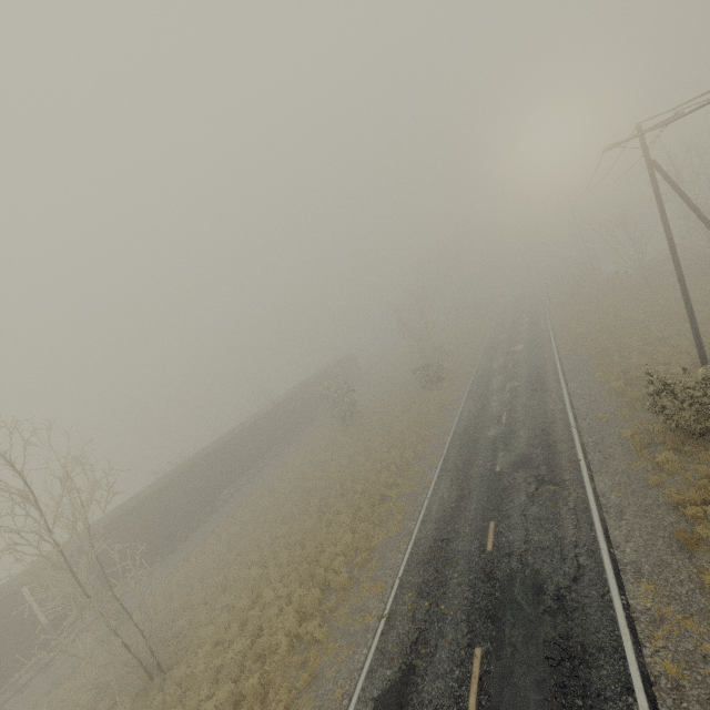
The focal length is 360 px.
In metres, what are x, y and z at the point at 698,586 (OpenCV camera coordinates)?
(8.92, 6.01, 9.23)

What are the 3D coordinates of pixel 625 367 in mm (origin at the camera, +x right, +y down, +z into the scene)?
(16170, 764, 21250)

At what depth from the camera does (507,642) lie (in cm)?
983

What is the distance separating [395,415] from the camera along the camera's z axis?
3325 centimetres

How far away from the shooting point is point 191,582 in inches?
837

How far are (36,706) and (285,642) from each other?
14061 mm

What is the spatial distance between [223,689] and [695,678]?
13.9 m

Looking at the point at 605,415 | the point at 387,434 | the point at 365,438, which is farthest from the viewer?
the point at 365,438

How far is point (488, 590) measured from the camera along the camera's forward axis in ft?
38.0

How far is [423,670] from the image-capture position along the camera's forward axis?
402 inches

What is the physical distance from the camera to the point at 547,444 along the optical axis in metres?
17.8

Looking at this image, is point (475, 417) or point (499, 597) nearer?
point (499, 597)

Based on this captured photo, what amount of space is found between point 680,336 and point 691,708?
21.8 m

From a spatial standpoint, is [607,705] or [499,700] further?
[499,700]

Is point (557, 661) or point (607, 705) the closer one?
point (607, 705)

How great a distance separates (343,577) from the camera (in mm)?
15445

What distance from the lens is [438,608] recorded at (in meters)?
11.9

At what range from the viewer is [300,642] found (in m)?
13.7

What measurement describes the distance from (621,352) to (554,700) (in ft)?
71.2

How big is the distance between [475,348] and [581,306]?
11.8m

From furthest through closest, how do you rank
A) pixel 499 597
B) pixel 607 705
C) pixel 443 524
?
pixel 443 524 → pixel 499 597 → pixel 607 705
